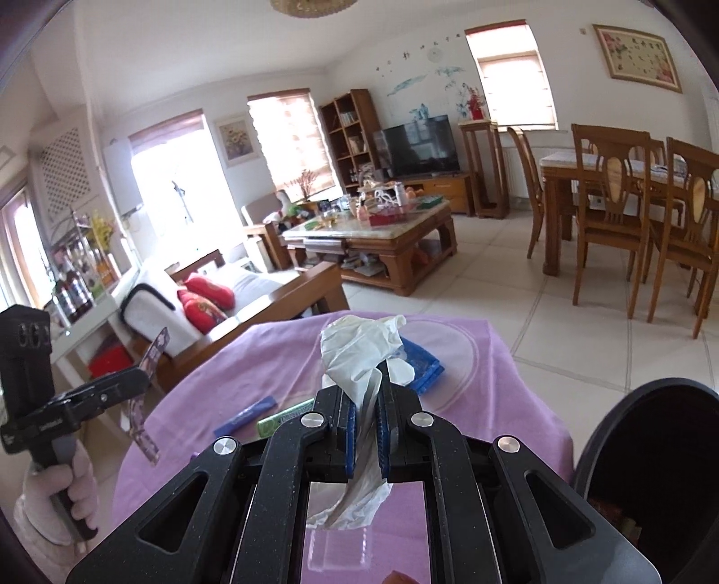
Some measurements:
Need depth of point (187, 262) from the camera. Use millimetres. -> Estimated at 2715mm.
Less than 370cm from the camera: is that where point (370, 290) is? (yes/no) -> Yes
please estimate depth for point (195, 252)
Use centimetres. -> Its depth is about 302.9cm.
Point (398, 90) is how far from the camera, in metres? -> Around 3.126m.
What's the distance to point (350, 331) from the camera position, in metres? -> Somewhere near 0.121m.
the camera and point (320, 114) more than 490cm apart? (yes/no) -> No
